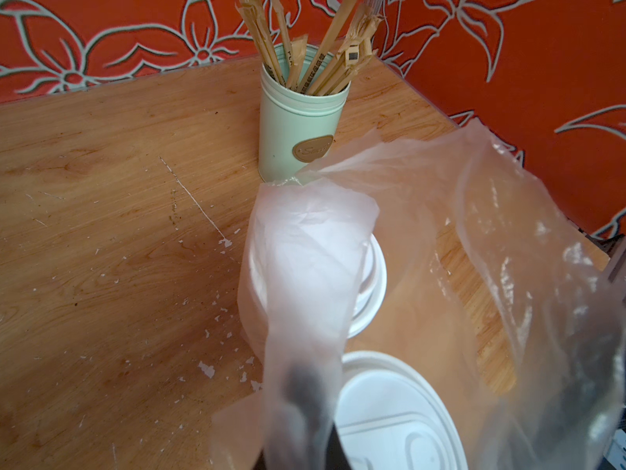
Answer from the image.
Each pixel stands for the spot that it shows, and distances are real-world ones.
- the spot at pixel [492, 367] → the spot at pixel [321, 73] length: 38.7 cm
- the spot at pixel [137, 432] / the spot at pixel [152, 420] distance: 1.4 cm
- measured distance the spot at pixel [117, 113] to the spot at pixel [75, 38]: 10.7 cm
